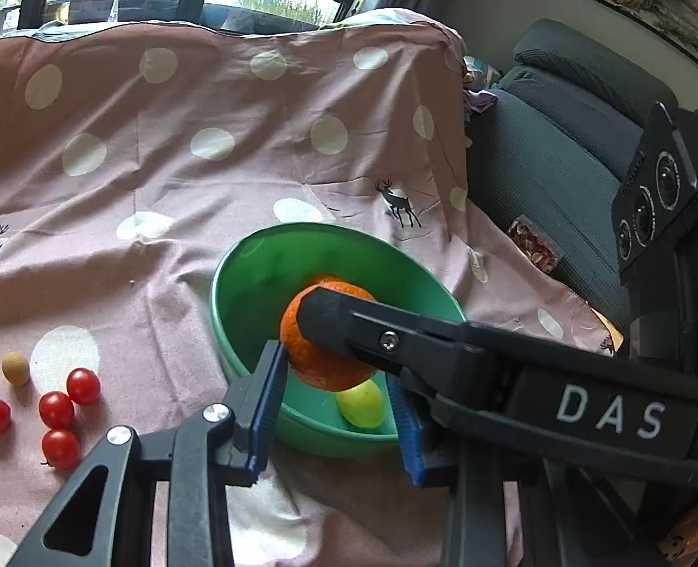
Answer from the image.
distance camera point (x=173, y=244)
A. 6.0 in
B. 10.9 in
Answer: B.
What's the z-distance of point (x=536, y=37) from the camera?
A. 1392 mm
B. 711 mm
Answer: B.
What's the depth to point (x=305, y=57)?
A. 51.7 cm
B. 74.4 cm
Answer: A.
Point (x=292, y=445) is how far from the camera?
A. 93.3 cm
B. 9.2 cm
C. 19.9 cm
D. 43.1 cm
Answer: C.
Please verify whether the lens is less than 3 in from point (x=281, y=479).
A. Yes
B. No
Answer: B.
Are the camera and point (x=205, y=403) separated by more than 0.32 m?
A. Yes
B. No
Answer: B.
